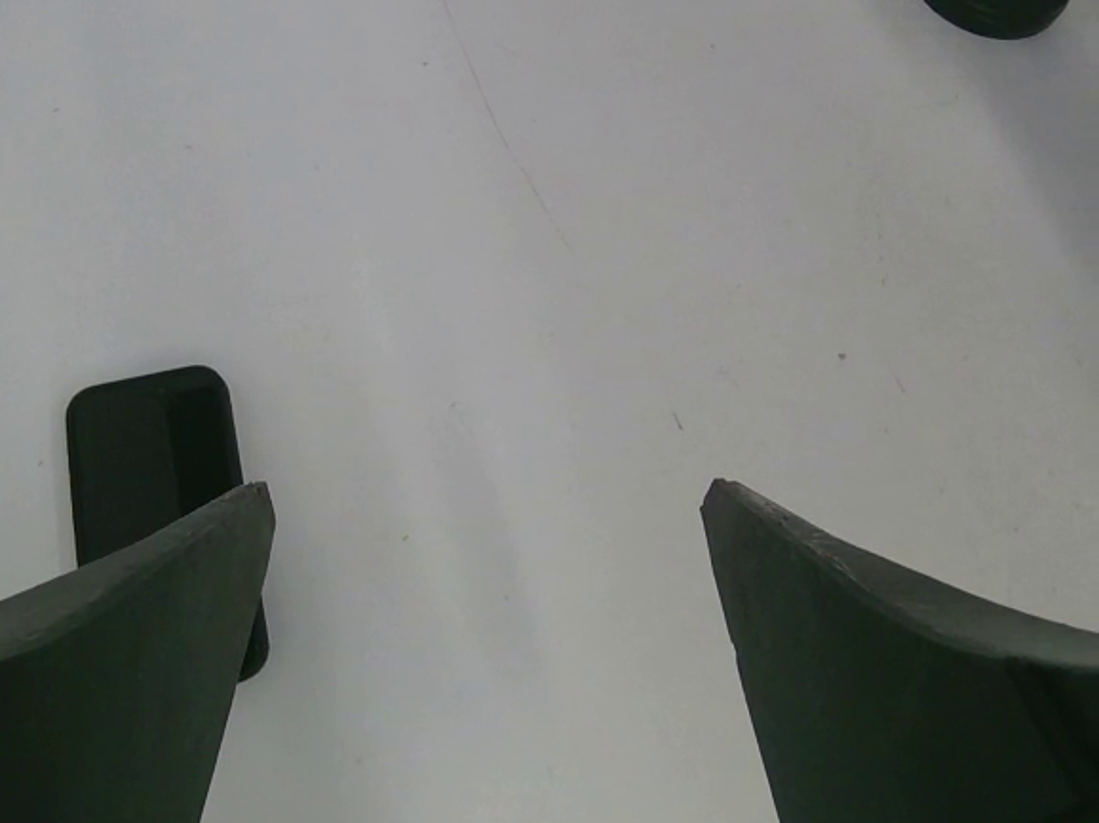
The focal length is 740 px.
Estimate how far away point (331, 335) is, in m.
0.380
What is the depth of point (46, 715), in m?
0.078
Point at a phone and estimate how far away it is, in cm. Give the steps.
Location: (154, 436)
Opposite edges: (71, 478), (237, 445)
Apparent span = √((237 - 71)² + (478 - 445)²) = 169 px
Physical span ≈ 7.5 cm
Depth = focal length × physical span / apparent span = 740 × 7.5 / 169 = 32.8 cm
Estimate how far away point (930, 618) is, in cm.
7.8
